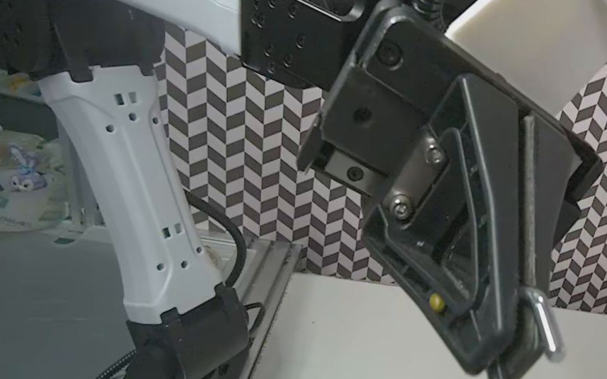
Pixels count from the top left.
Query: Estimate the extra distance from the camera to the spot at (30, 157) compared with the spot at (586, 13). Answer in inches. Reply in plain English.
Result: The depth gap between the spot at (586, 13) and the farther spot at (30, 157) is 27.9 in.
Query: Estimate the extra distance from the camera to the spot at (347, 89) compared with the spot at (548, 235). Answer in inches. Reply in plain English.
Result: The depth gap between the spot at (548, 235) and the farther spot at (347, 89) is 1.8 in.
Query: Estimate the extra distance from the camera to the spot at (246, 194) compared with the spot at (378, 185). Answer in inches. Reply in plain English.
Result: The depth gap between the spot at (378, 185) and the farther spot at (246, 194) is 25.0 in.
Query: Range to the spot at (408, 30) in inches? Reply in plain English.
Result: The z-distance from the camera to the spot at (408, 30) is 5.5 in.
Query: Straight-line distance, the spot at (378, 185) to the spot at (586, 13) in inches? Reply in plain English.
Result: The 3D distance between the spot at (378, 185) and the spot at (586, 13) comes to 3.6 in.
